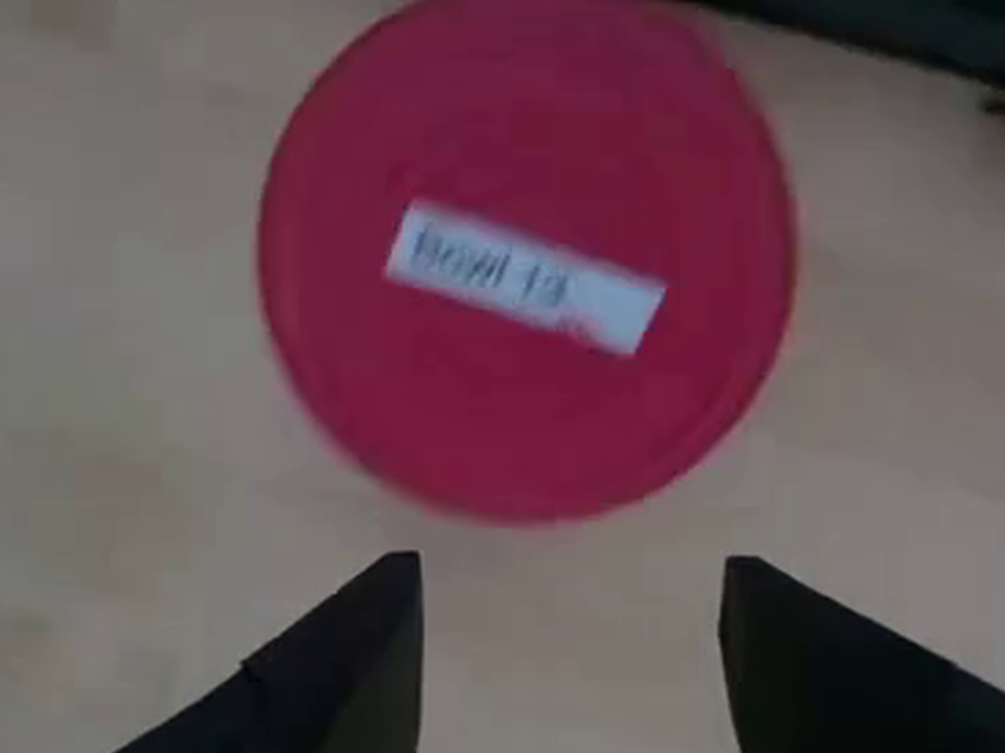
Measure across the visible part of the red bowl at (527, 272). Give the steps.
True span ≈ 9.6 cm
Opposite edges: (261, 250), (792, 250)
Apparent span = 792 - 261 = 531 px
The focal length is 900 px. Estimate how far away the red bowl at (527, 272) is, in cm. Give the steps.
Distance = focal length · true span / apparent span = 900 · 9.6 / 531 = 16.3 cm
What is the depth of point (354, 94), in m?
0.157
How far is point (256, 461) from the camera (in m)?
0.221
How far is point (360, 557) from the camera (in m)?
0.225
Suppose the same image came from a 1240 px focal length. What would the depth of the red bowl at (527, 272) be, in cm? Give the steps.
Distance = focal length · true span / apparent span = 1240 · 9.6 / 531 = 22.4 cm
